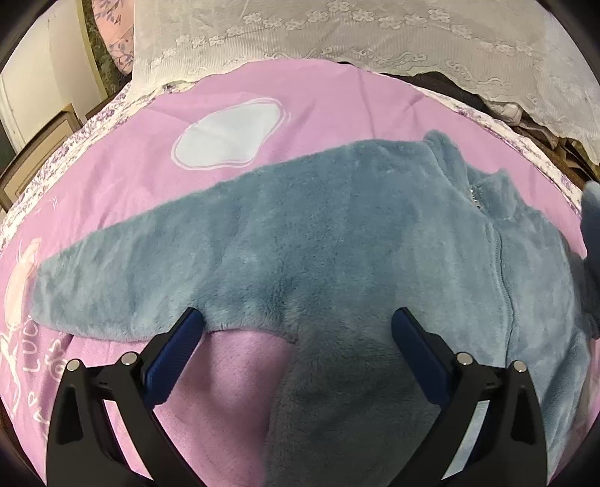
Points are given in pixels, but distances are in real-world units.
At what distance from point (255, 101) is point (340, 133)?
0.153 meters

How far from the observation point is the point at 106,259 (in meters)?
0.146

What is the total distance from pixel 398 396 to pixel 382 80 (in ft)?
1.511

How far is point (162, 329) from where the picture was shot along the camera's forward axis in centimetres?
11.4

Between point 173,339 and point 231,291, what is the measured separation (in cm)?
4.3

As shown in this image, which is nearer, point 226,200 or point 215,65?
point 226,200

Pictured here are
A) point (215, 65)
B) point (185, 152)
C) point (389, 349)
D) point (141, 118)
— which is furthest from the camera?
point (215, 65)

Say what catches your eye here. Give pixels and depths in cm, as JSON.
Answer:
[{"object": "pink bedspread", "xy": [240, 393], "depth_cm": 9.9}, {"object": "small blue fleece jacket", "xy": [338, 240], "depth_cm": 13.3}]

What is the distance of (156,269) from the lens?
13.5 centimetres

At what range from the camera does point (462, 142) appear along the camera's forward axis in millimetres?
250

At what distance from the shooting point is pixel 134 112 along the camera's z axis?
37.6 cm

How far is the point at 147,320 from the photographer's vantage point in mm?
118

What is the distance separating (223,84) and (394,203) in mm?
430

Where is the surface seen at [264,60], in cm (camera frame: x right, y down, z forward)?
(-7.8, -44.4, 41.5)

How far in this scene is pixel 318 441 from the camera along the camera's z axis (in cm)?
7.7

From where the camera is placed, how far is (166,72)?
0.451m

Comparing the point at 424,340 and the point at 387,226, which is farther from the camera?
the point at 387,226

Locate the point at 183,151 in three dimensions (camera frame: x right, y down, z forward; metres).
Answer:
(-0.138, -0.114, 0.238)
